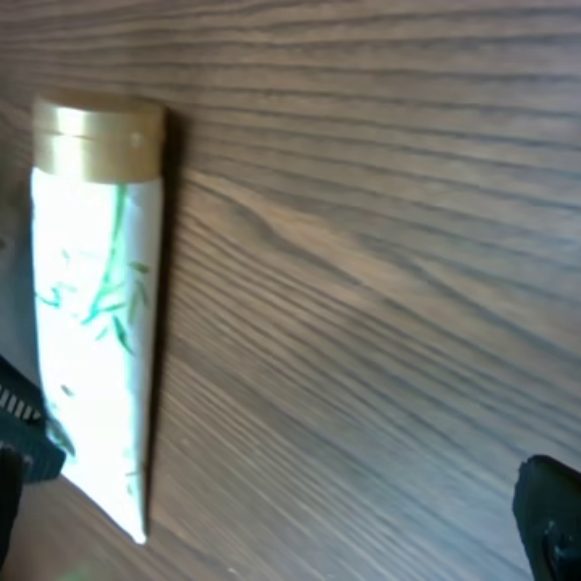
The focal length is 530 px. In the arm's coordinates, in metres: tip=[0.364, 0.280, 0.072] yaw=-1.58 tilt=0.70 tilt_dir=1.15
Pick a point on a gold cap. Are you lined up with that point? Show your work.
Gold cap: pixel (99, 131)
Going straight down, the gripper lands at: (431, 369)
Offset right in the picture ≈ -0.108 m
Offset up in the picture ≈ 0.074 m
Picture right, in the arm's axes = (cos(yaw), sin(yaw)) = (cos(-1.58), sin(-1.58)) = (-0.009, -1.000)
Picture up, in the arm's axes = (-sin(yaw), cos(yaw)) = (1.000, -0.009)
Move = offset right * picture right + offset up * picture up = -0.108 * (-0.009, -1.000) + 0.074 * (1.000, -0.009) = (0.075, 0.107) m
Target = tip + move = (0.364, 0.280) + (0.075, 0.107) = (0.439, 0.387) m
Length of the move = sqrt(0.075^2 + 0.107^2) = 0.131 m
Lined up (within 0.02 m)? 0.131 >= 0.02, so no
